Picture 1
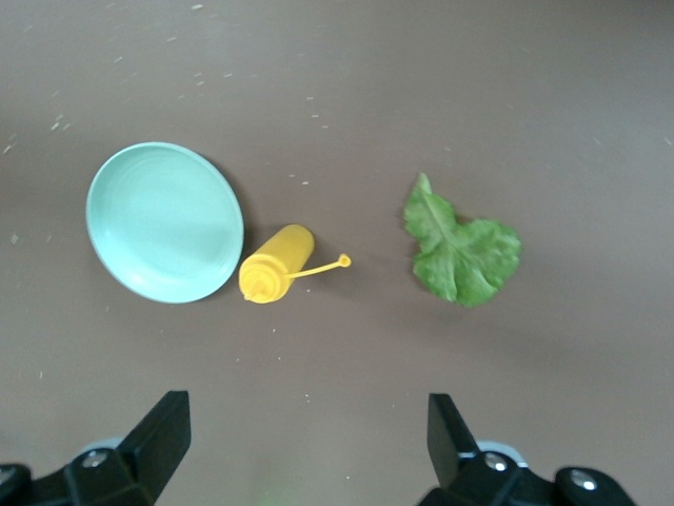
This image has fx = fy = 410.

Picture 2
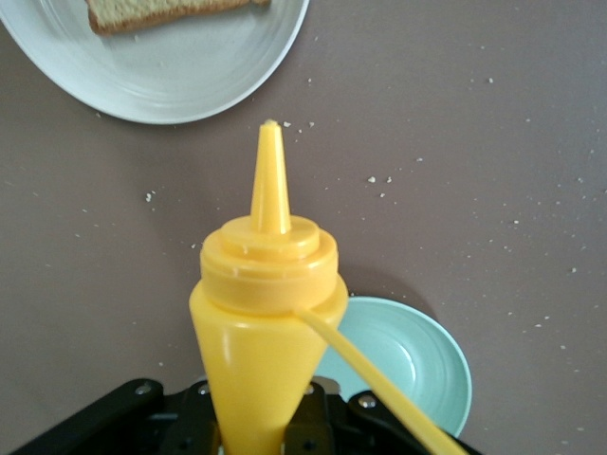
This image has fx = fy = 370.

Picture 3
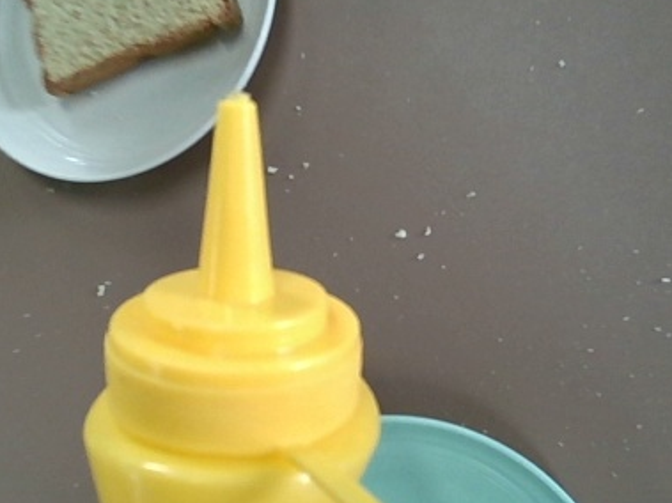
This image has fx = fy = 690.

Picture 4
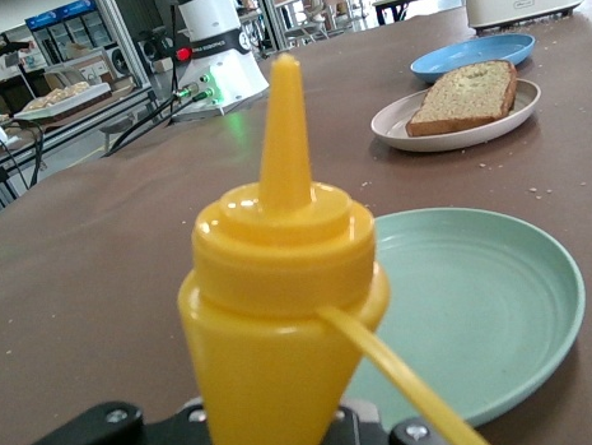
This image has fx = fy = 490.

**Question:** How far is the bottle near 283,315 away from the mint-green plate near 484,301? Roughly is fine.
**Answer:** ~24 centimetres

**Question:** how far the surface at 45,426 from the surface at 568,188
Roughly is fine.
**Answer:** ~42 centimetres

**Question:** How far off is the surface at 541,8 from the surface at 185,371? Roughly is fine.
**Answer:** ~98 centimetres

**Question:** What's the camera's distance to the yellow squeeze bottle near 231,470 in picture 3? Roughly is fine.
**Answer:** ~8 centimetres

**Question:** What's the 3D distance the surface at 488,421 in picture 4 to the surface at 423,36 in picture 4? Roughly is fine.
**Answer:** ~113 centimetres

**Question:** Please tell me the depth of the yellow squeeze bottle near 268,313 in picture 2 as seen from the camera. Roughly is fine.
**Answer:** ~9 centimetres

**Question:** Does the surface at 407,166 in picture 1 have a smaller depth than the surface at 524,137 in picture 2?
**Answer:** nope

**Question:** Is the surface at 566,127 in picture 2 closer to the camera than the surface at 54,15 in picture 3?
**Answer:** yep

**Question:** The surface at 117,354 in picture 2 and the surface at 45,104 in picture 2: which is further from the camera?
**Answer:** the surface at 117,354 in picture 2

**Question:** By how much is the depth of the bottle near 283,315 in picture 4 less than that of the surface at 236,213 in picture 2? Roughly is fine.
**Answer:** 20 centimetres

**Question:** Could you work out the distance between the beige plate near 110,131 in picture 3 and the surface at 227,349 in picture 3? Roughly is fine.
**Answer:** ~32 centimetres

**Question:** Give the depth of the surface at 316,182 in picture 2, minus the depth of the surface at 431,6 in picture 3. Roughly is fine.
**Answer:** -7 centimetres

